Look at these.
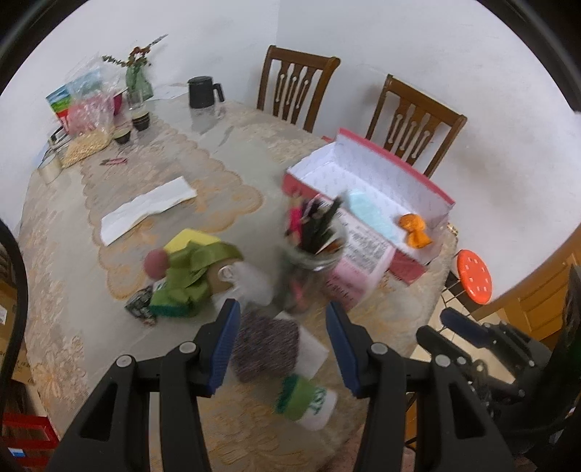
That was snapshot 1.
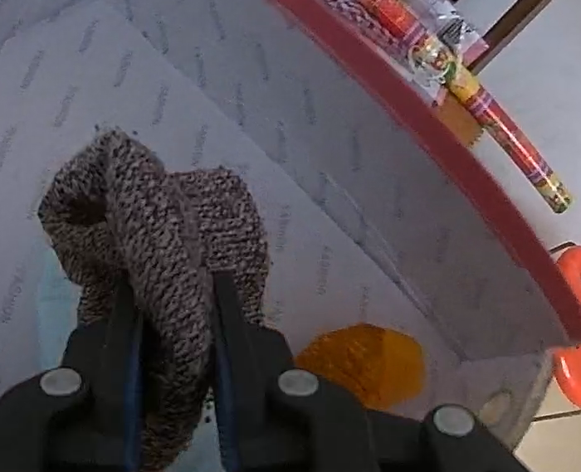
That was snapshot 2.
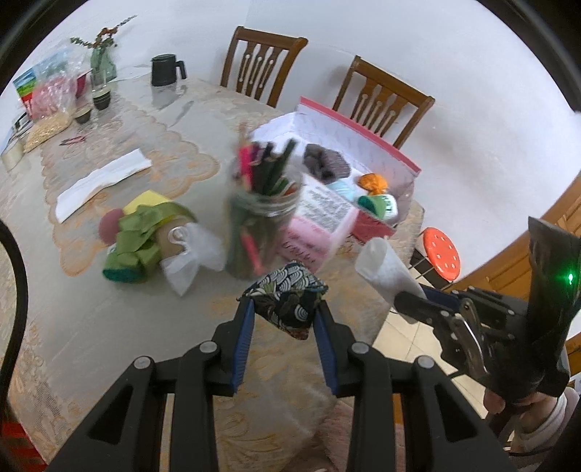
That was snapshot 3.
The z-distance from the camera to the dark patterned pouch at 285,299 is 116 millimeters.
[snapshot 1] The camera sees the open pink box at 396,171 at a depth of 368 millimeters.
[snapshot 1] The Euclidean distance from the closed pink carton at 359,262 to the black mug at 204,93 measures 702 millimeters.
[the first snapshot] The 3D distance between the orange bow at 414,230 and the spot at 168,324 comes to 415 millimeters.
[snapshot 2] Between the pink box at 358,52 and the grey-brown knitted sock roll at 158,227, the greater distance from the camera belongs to the pink box.
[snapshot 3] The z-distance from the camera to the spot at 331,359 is 77 millimeters.
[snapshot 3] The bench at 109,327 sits 183 millimeters from the camera.
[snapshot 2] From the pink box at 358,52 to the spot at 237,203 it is 69 millimeters.
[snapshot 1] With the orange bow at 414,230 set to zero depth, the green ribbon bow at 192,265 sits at -102 millimeters.
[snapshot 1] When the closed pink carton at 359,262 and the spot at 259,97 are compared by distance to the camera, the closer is the closed pink carton at 359,262.
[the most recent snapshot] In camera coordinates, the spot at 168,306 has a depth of 216 millimeters.
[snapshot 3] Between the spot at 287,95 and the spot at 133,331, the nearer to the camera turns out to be the spot at 133,331.
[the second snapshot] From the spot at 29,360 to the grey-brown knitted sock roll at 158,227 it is 112 millimeters.
